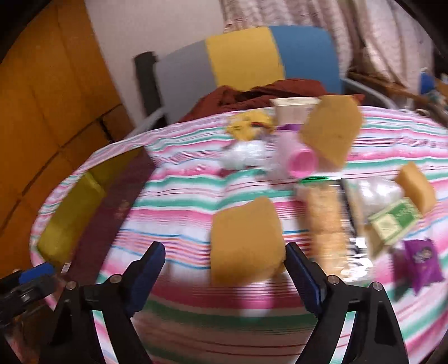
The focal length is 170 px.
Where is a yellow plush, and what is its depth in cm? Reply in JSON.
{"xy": [248, 252], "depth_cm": 11.1}
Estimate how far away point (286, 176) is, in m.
0.170
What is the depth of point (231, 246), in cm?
11.9
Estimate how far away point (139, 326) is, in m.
0.114
